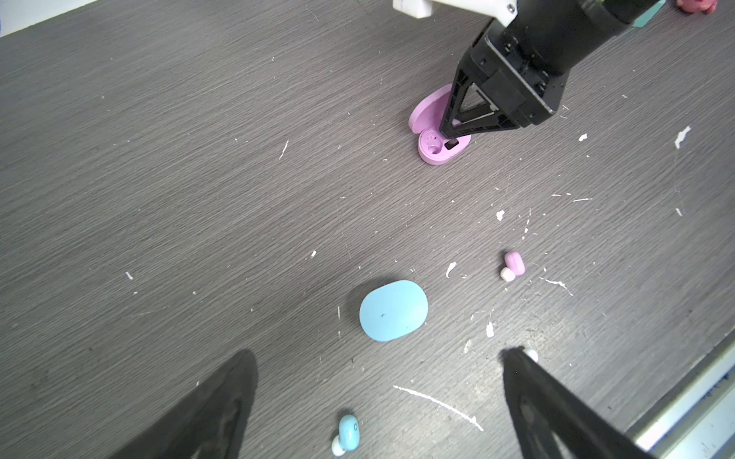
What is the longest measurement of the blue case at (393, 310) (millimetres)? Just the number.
58
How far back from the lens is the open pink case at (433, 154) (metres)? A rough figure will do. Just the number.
0.27
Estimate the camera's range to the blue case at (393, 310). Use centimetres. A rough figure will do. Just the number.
21
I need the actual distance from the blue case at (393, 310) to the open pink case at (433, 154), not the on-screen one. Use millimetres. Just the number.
151
